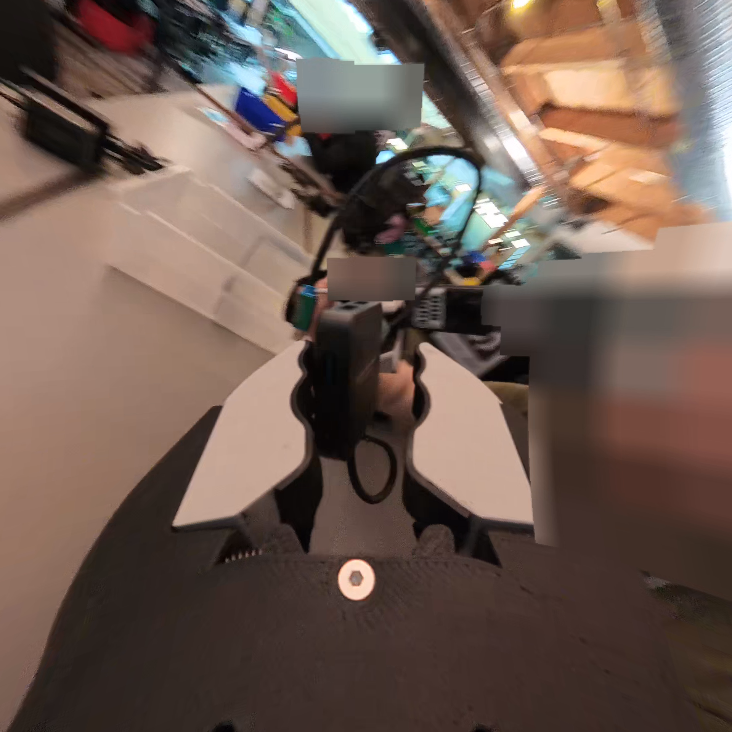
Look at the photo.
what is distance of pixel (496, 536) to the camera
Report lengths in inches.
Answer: Its depth is about 2.4 in.
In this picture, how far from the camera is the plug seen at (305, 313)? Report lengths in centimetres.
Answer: Looks like 22.2 cm.
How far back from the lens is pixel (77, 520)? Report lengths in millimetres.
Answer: It's about 225 mm away.
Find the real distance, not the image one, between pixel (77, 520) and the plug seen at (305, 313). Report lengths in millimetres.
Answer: Around 225 mm, point to point.
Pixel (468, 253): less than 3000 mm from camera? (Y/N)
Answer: N.
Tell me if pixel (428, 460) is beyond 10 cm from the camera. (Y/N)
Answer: N.
